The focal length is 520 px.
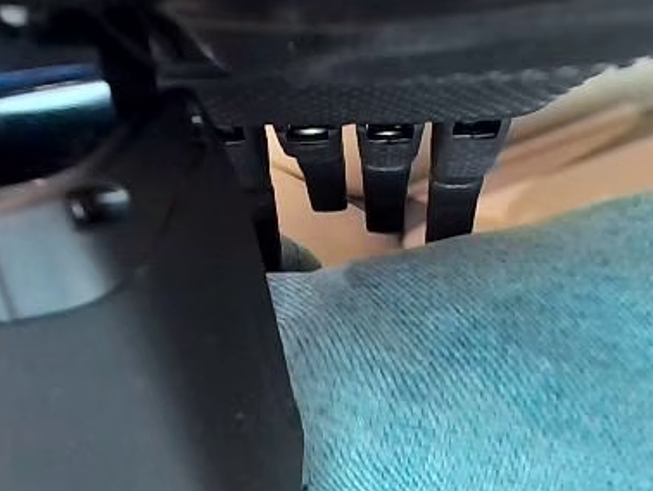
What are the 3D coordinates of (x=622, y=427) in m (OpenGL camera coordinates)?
(0.068, -0.042, -0.119)

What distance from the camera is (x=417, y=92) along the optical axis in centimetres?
7.2

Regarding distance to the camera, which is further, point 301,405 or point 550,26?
point 301,405

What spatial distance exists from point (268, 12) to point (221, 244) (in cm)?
2.7

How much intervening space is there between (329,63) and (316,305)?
0.199 feet

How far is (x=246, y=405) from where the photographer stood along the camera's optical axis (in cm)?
6.4

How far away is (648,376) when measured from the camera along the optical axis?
0.12 metres

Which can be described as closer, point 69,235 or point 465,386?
point 69,235

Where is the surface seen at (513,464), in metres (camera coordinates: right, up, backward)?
(0.040, -0.047, -0.110)

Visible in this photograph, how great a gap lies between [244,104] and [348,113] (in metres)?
0.02

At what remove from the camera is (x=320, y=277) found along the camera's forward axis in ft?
0.39

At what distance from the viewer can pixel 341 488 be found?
0.10 m

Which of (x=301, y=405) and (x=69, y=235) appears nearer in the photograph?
(x=69, y=235)

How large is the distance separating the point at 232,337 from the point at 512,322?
77 millimetres

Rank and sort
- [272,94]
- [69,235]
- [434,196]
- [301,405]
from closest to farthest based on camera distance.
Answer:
[69,235] < [272,94] < [301,405] < [434,196]

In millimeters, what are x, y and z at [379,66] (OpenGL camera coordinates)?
(7, 22, -65)

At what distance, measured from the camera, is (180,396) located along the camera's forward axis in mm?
55

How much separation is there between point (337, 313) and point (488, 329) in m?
0.03

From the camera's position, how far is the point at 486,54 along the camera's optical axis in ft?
0.20

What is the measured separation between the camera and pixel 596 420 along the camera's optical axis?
0.12 meters

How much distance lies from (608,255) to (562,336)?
0.080 ft

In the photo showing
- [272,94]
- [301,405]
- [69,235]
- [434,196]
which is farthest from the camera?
[434,196]

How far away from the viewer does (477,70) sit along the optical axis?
65 millimetres
